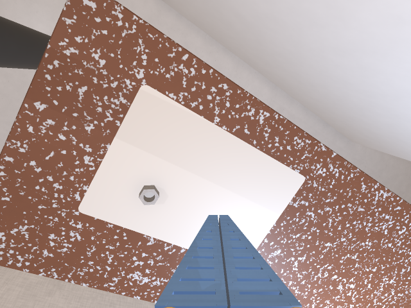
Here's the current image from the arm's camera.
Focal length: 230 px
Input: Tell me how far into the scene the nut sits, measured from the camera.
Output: around 43.0 centimetres
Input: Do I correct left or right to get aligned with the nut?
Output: left
